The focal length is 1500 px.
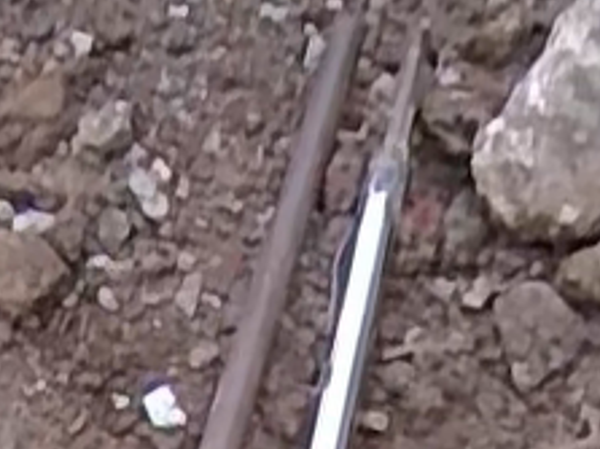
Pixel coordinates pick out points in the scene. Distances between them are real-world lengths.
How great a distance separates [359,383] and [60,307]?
18.1 centimetres

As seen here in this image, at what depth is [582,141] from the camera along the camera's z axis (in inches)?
35.40

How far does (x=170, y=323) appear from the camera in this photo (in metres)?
0.900

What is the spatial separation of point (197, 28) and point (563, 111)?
0.239m

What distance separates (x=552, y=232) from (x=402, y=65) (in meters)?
0.169

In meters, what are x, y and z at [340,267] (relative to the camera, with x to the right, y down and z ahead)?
(0.023, 0.026, 0.910)

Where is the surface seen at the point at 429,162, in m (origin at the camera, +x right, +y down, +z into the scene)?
(0.080, -0.039, 0.963)

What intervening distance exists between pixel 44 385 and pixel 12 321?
43mm

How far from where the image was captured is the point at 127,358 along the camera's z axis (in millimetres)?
890

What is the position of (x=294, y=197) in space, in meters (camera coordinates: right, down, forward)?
(-0.004, -0.017, 0.931)

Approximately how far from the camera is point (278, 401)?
2.898 ft

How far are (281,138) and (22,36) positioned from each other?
0.176 metres

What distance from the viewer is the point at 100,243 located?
90.8cm

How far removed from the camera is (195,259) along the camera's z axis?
913mm

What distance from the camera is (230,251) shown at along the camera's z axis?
3.008ft

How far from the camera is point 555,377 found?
2.880 ft

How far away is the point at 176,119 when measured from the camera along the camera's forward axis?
951mm
